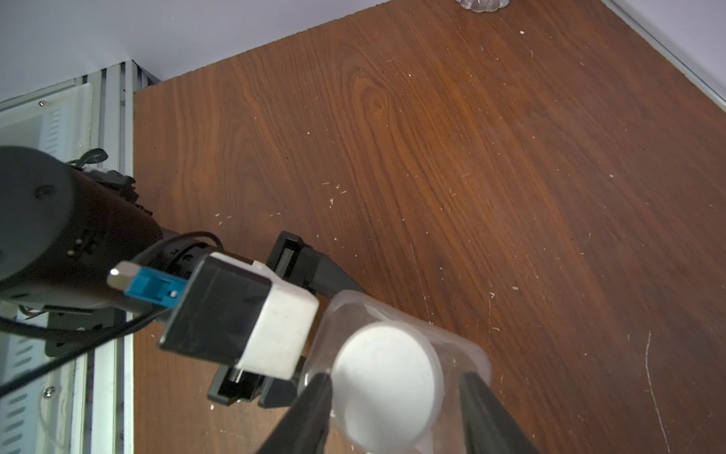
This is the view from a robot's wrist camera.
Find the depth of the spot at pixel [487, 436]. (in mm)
Around 66 mm.
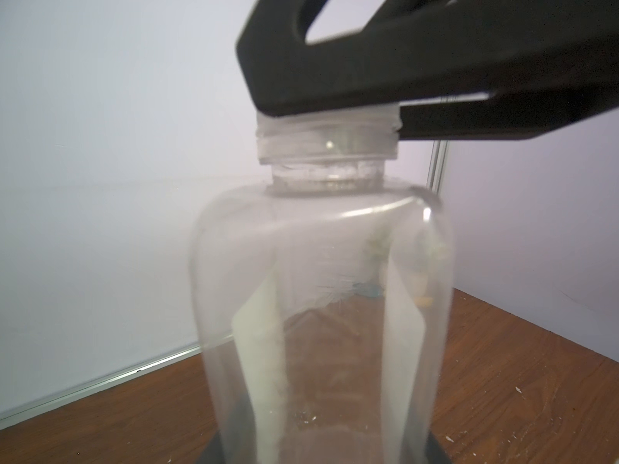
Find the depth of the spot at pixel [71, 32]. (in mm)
Around 339 mm.
